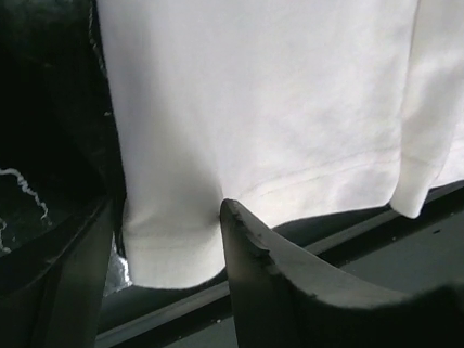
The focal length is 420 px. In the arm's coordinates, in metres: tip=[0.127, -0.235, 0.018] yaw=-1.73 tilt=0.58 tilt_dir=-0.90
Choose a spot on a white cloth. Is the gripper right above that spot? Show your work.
White cloth: at (309, 46)
Spot straight below the gripper: (164, 210)
Gap right in the image ≈ 0.059 m
Gap up in the image ≈ 0.053 m
Image right, in the arm's axes = (cos(yaw), sin(yaw)) = (cos(-1.73), sin(-1.73)) = (-0.159, -0.987)
Image up, in the arm's axes = (-sin(yaw), cos(yaw)) = (0.987, -0.159)
Move = gap right × image right + gap up × image up = 0.059 × (-0.159, -0.987) + 0.053 × (0.987, -0.159) = (0.043, -0.067) m
New position = tip + move = (0.127, -0.235) + (0.043, -0.067) = (0.170, -0.302) m
Length of the move = √(0.043² + (-0.067)²) = 0.080 m
Lined up (within 0.02 m)? 0.080 ≥ 0.02, so no
